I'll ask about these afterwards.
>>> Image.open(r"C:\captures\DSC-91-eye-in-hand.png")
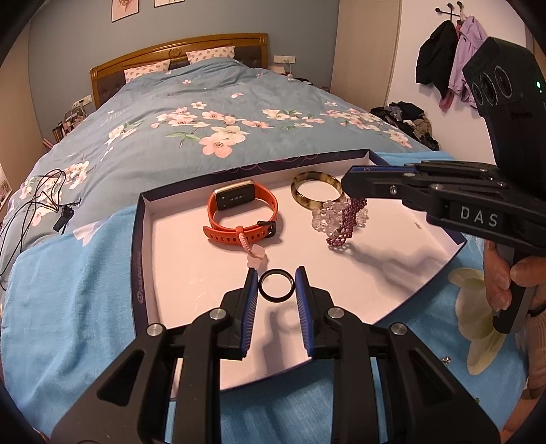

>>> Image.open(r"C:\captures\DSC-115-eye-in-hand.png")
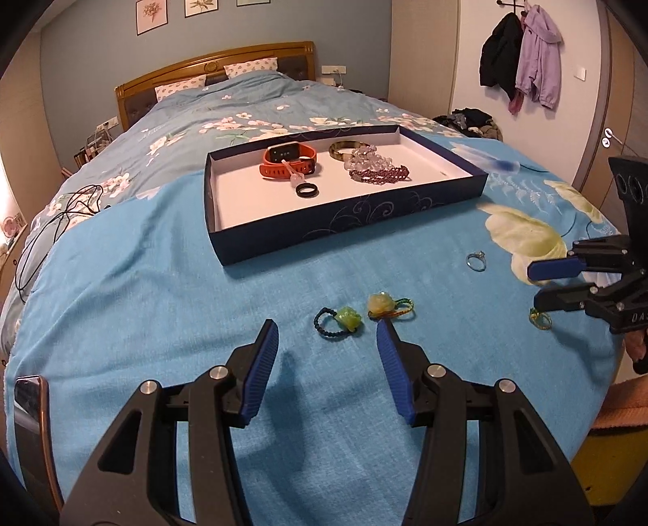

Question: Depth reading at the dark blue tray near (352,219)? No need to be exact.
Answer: 20 cm

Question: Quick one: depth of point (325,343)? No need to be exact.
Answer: 14 cm

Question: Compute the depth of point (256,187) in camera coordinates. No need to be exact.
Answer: 26 cm

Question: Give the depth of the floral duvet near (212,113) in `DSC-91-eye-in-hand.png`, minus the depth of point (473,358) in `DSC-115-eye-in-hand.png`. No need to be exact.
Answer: 51 cm

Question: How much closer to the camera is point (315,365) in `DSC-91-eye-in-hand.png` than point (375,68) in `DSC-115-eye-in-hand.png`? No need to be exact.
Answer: 189 cm

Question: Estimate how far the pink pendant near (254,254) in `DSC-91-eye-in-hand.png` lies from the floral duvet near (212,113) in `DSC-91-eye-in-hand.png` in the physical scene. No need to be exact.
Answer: 64 cm

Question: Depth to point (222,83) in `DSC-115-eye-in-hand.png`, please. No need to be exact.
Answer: 143 cm

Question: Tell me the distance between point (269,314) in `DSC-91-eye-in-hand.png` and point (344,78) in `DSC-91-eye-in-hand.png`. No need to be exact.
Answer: 260 cm

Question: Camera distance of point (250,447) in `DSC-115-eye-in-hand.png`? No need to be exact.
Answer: 9 cm

